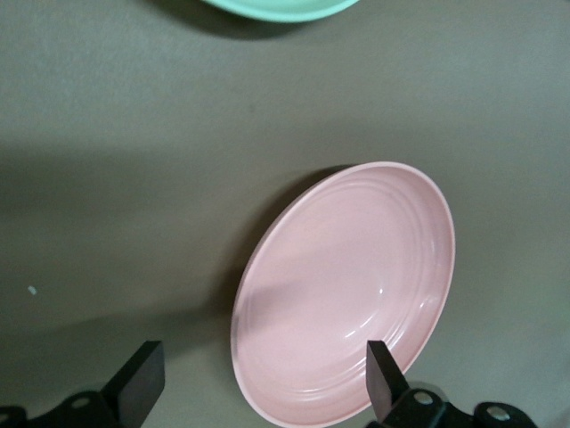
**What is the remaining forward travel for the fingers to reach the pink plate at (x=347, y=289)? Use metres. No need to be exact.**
0.10 metres

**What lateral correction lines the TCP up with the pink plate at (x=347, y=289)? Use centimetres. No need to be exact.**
Right: 6 centimetres

